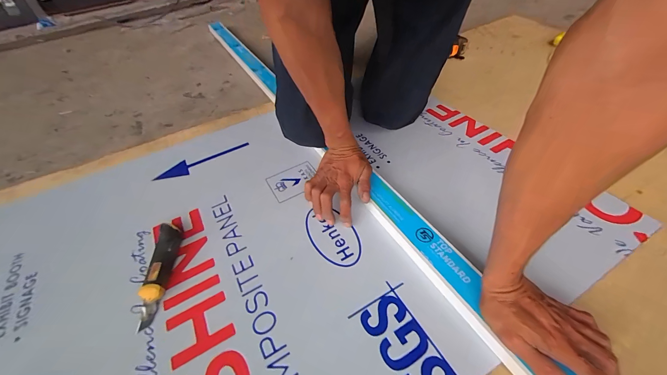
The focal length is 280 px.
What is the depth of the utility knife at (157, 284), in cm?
42.0
